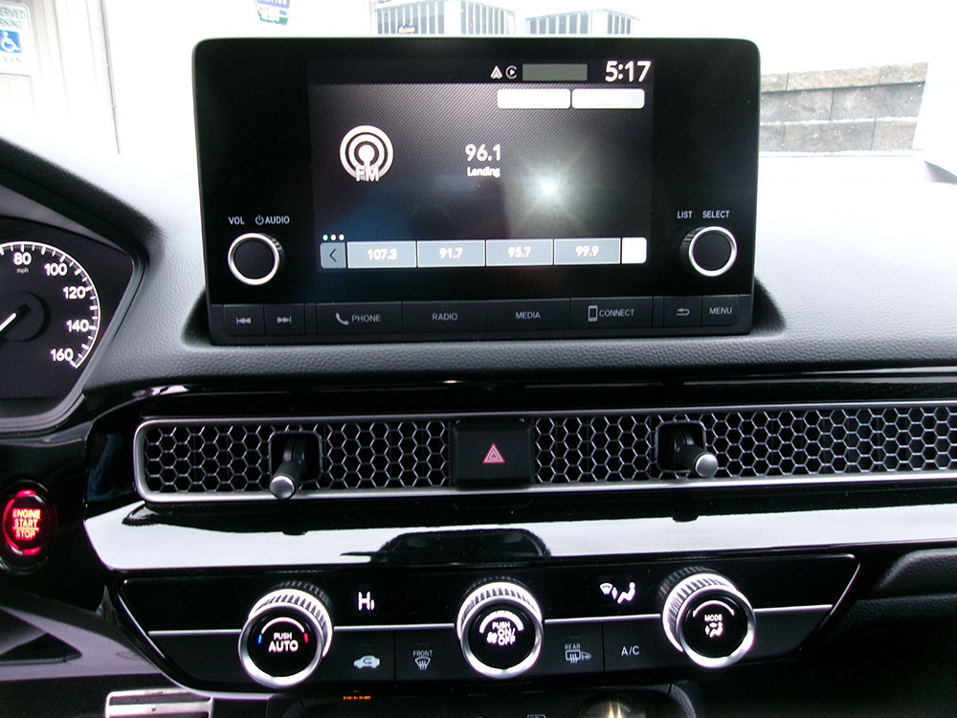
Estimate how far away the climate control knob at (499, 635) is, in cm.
30.6
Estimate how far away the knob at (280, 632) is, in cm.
30.1
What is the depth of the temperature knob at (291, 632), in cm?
30.1
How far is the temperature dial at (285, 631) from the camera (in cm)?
30.1
